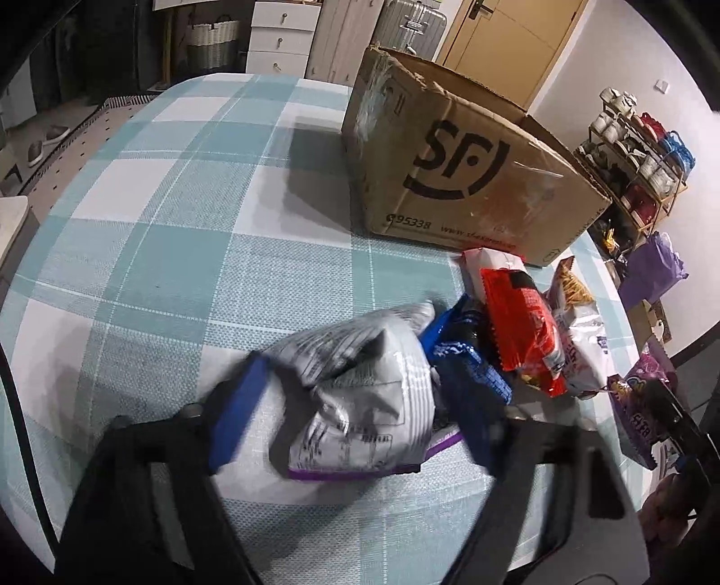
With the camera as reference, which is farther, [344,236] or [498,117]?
[344,236]

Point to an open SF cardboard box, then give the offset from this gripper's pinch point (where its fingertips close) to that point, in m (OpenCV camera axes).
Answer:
[467,179], offset (0.067, -0.095, 0.014)

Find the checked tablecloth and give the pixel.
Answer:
[171,252]

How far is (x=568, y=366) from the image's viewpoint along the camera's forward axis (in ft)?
0.422

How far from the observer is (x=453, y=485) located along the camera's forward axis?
0.112m

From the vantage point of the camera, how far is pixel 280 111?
26.6cm

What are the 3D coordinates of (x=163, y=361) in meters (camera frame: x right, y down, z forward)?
(-0.094, 0.039, 0.111)

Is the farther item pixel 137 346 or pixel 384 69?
pixel 384 69

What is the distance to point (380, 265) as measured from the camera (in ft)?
0.590

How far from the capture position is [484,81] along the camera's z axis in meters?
1.592

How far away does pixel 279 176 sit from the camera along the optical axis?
0.661ft

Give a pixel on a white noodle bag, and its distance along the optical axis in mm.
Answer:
(580, 329), 130 mm

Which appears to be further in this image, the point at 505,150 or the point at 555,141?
the point at 555,141

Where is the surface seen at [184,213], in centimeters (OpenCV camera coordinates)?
(-11.5, -4.7, 16.0)

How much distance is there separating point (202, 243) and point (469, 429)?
167 mm

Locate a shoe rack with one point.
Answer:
(638, 153)

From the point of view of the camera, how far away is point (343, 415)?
9.2 centimetres

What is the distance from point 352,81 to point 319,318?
5.292ft

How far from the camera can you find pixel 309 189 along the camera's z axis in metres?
0.202

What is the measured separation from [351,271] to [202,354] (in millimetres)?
99

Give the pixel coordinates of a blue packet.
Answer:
[467, 360]

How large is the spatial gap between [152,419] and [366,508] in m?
0.110

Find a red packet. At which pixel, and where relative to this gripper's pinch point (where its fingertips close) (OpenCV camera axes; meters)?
(522, 324), offset (0.081, -0.015, -0.017)
